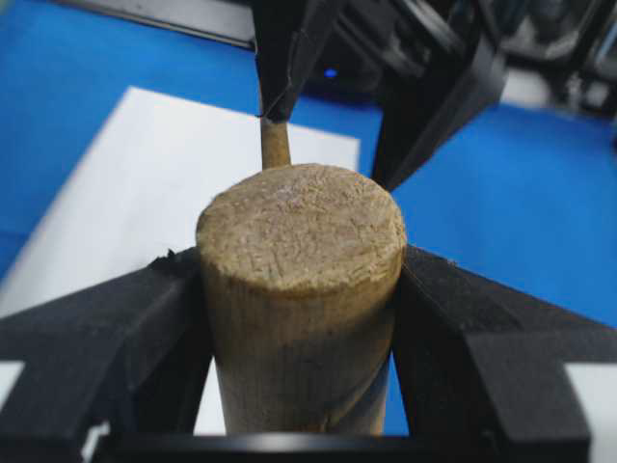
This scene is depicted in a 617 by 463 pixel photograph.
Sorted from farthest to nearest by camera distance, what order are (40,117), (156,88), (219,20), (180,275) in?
(219,20) > (156,88) > (40,117) > (180,275)

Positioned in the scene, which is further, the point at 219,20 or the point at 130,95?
the point at 219,20

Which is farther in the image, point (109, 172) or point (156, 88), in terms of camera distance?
point (156, 88)

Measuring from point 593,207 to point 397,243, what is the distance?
1.917 feet

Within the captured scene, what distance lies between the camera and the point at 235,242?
0.118 m

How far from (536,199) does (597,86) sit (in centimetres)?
36.4

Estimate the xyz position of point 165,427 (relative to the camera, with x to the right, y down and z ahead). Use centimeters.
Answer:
(-2.7, 3.6, 12.4)

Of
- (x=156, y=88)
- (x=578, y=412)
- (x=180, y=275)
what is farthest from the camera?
(x=156, y=88)

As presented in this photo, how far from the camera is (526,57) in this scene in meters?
0.882

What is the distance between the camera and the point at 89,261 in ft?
1.450

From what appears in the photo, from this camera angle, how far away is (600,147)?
728 millimetres

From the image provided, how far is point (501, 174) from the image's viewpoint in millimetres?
640

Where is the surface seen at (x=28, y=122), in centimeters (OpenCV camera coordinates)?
(-24.2, -10.9, 54.5)

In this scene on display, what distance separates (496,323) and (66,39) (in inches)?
26.30

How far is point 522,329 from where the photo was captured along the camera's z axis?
9.4 centimetres

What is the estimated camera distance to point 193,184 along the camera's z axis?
52.4 cm

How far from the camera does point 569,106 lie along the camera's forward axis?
823 mm

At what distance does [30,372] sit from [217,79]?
0.604 m

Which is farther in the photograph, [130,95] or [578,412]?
[130,95]

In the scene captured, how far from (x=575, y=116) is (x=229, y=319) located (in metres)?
0.798

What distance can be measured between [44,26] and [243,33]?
0.745ft

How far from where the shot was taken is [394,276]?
4.69 inches

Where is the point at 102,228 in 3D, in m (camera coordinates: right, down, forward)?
(-0.150, -0.012, 0.468)
